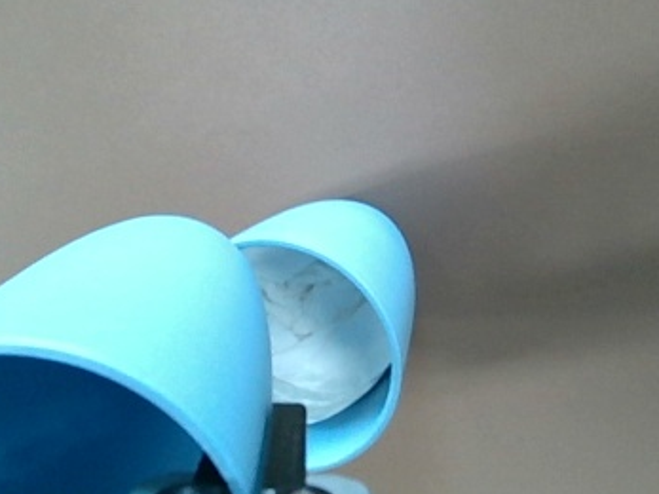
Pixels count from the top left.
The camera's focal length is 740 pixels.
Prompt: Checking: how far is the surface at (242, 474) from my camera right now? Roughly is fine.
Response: 0.12 m.

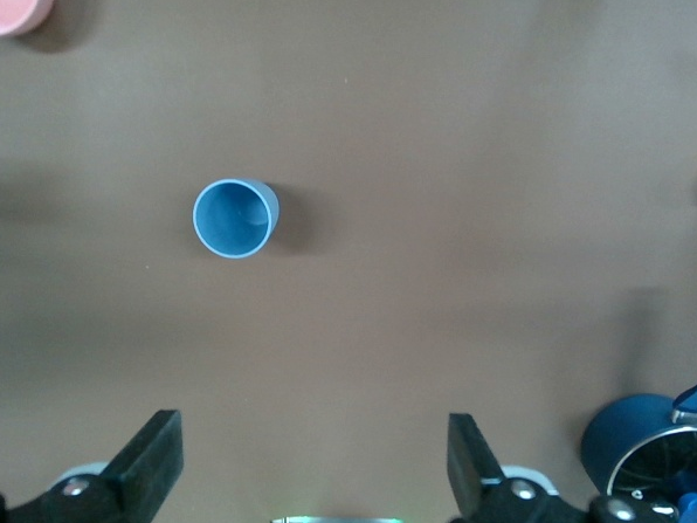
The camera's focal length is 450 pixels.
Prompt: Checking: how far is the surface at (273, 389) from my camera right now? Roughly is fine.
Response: 0.61 m.

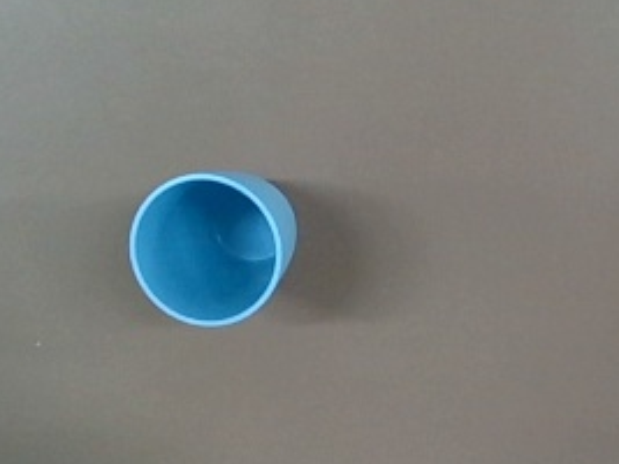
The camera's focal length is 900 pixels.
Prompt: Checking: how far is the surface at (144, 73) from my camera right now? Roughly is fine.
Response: 0.57 m.

